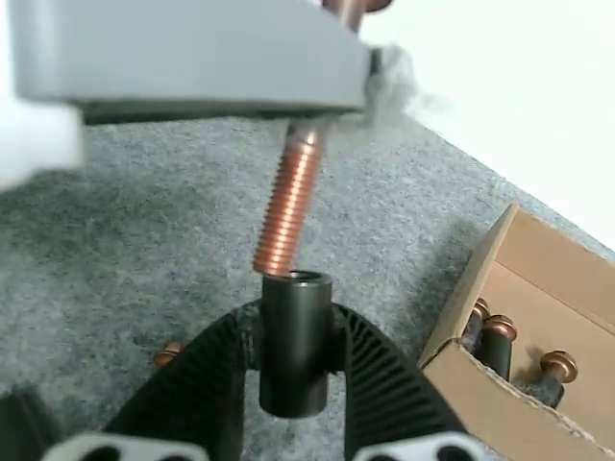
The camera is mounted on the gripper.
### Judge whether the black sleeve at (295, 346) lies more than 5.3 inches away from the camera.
No.

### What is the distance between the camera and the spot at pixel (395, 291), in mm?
279 millimeters.

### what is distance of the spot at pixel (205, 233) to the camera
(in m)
0.260 meters.

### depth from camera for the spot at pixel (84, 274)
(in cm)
21.7 centimeters.

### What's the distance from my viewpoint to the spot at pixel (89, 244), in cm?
23.0 centimeters.

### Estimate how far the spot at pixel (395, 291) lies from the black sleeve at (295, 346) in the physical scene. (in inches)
7.2 inches.

